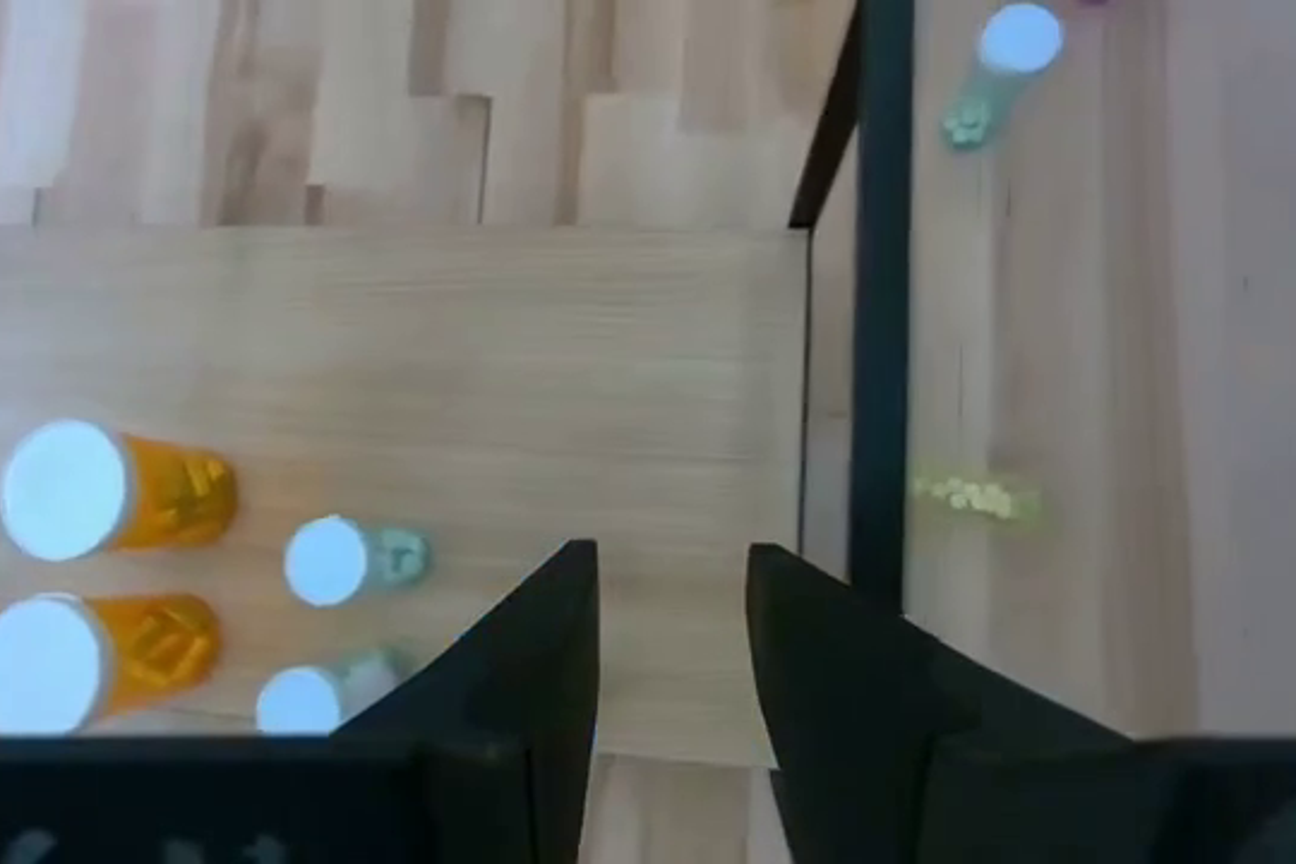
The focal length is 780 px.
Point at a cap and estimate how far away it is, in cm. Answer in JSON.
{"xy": [66, 478], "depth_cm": 24.4}
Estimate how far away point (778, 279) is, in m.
0.290
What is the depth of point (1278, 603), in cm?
29.6
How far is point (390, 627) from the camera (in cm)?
29.3
